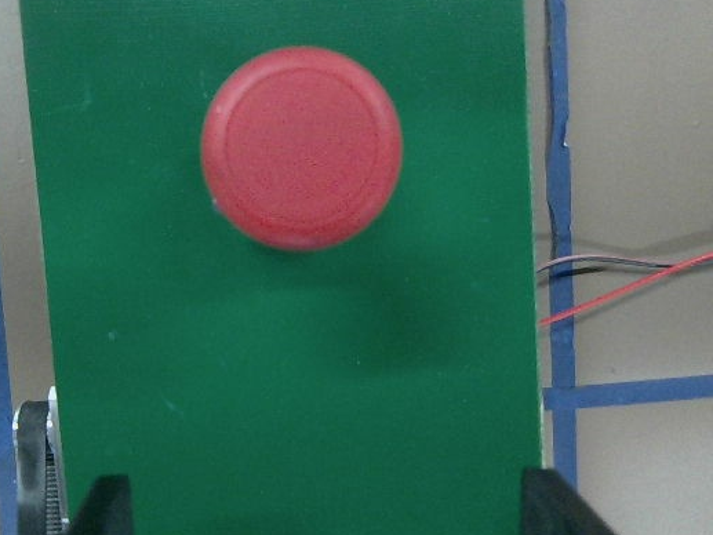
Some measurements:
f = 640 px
(1) Tell me the width of the red button in the real world. Use m. Return JSON.
Solution: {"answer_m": 0.051}
(2) What's the depth to the red button, in m? Return JSON.
Solution: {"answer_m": 0.164}
